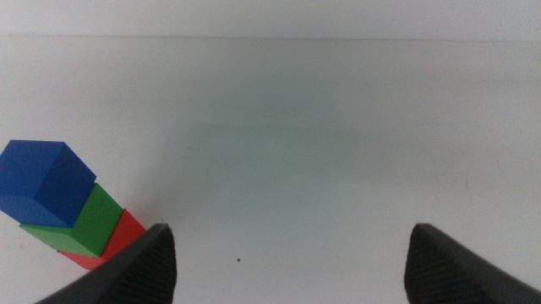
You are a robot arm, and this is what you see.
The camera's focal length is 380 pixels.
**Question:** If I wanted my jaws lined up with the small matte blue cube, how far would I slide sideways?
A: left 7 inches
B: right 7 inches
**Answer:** A

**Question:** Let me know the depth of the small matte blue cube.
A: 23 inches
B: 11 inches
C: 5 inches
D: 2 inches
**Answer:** B

